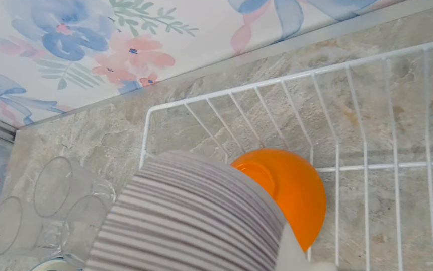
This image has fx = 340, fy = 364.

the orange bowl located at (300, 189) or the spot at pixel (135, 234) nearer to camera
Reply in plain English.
It's the spot at pixel (135, 234).
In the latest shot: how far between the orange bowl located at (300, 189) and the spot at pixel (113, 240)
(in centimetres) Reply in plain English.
The distance is about 25.3 cm.
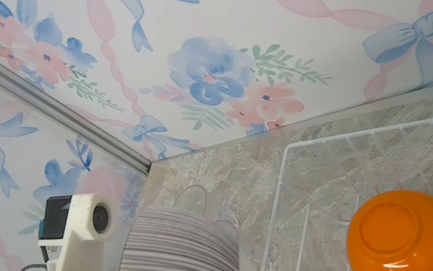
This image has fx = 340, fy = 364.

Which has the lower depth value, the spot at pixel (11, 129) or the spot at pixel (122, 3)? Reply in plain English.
The spot at pixel (122, 3).
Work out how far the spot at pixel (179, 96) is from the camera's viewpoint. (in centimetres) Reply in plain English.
Around 64.9 cm.
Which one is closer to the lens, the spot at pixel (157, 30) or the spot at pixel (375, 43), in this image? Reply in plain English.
The spot at pixel (375, 43) is closer.
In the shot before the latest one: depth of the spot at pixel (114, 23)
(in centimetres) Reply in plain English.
48.1 cm, roughly.
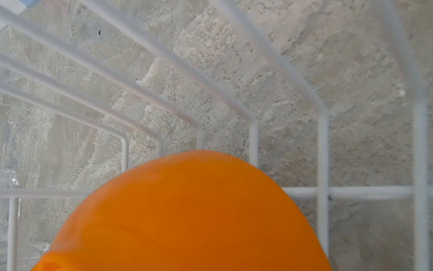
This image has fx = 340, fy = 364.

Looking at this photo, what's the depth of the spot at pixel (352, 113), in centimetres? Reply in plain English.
I'd say 12.7 cm.
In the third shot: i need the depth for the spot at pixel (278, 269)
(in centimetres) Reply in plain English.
Around 7.9 cm.
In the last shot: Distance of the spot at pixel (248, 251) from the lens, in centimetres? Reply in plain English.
The spot at pixel (248, 251) sits about 7.9 cm away.
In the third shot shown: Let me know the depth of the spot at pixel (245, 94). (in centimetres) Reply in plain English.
15.8 cm or so.
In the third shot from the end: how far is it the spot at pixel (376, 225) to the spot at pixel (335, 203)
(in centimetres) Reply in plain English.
They're about 4.2 cm apart.
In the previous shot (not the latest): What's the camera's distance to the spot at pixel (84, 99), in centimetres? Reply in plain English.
I'd say 74.4 cm.
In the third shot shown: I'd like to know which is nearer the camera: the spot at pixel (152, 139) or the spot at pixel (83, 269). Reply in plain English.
It's the spot at pixel (83, 269).
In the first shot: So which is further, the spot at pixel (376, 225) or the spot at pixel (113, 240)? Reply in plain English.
That's the spot at pixel (376, 225).
